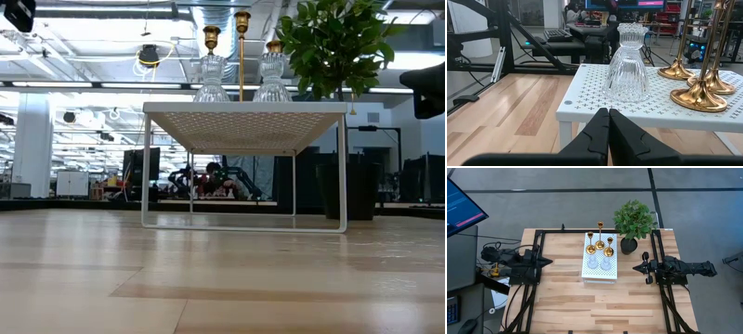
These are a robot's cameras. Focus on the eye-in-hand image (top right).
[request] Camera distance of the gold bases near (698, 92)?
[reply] 9.3 in
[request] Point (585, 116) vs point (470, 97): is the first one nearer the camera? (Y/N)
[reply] Y
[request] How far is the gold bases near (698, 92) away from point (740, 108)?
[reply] 2.2 in
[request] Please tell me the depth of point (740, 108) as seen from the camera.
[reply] 9.3 in
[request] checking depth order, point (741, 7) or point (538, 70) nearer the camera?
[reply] point (538, 70)
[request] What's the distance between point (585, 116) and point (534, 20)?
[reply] 150.8 in
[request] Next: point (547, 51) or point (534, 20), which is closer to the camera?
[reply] point (547, 51)
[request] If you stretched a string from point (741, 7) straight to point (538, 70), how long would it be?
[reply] 184.2 in
